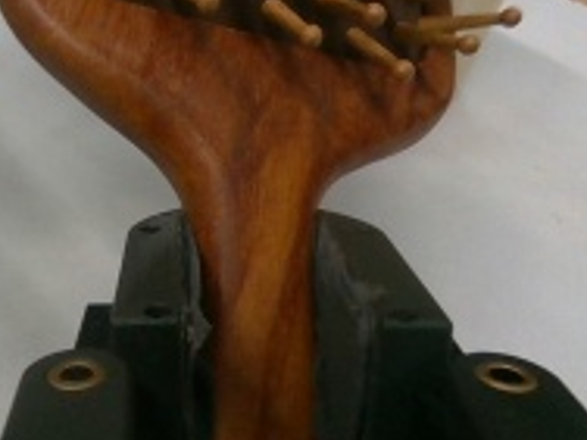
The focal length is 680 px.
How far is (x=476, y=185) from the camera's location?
29.7 centimetres

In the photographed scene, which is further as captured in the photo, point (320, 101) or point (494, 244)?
point (494, 244)

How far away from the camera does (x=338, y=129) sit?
89mm

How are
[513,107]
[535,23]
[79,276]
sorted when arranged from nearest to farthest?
[79,276] < [513,107] < [535,23]

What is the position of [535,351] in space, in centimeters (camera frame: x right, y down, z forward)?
(8.1, 4.5, 24.7)

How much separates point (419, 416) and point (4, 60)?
0.949ft

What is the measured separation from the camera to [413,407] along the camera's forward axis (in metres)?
0.07

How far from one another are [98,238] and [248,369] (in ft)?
0.58

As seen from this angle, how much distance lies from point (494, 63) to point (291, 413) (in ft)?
1.01

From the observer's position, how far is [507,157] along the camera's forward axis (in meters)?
0.31

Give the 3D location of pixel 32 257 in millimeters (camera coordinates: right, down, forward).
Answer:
(-94, 14, 234)

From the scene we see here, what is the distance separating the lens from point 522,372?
72 millimetres

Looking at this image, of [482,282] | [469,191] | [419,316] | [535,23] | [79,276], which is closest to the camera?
[419,316]

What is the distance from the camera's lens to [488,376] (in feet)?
0.24

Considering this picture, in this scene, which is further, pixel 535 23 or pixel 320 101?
pixel 535 23

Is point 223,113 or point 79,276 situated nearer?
point 223,113

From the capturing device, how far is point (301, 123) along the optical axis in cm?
8.5

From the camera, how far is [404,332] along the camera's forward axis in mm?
69

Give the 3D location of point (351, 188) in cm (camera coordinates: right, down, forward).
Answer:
(2.2, -1.3, 28.4)

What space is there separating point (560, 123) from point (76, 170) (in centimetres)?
21.9

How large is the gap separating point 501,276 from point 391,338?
20.8cm

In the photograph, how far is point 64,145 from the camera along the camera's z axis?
274 millimetres
